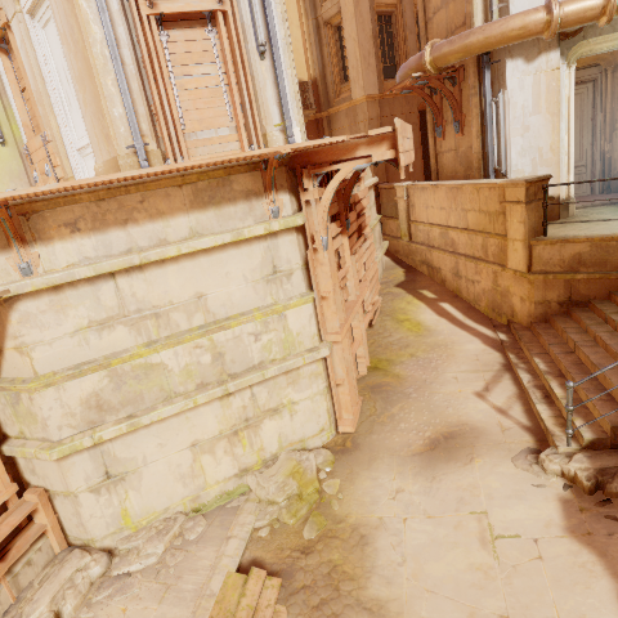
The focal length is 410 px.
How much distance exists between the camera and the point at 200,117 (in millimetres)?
7311

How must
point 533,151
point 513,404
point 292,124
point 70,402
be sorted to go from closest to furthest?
1. point 70,402
2. point 513,404
3. point 292,124
4. point 533,151

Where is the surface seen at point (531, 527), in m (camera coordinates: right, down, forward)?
(2.72, 2.69, 5.40)

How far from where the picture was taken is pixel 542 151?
9226mm

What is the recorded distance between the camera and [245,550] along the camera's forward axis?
5910mm

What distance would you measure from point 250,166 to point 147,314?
2547 millimetres

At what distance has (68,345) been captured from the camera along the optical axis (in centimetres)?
519

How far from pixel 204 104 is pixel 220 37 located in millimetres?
1177

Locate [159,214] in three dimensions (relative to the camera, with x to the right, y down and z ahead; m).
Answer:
(-2.03, -1.28, 5.37)

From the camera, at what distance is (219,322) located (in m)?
6.01

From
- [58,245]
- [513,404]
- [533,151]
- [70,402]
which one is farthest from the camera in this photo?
[533,151]

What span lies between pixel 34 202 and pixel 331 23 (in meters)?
17.9

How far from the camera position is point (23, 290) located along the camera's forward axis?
4.68 metres

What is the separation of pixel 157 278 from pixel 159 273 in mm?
74

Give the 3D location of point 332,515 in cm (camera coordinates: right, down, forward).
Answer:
(33, 305, 626)

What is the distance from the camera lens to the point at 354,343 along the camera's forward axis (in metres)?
8.53

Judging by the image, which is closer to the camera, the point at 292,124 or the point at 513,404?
the point at 513,404

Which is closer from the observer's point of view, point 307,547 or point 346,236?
point 307,547

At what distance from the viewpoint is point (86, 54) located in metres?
6.18

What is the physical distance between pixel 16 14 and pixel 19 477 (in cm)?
870

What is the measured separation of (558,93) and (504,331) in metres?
5.12

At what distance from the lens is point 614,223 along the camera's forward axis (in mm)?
8566

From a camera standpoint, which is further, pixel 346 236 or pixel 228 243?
pixel 346 236
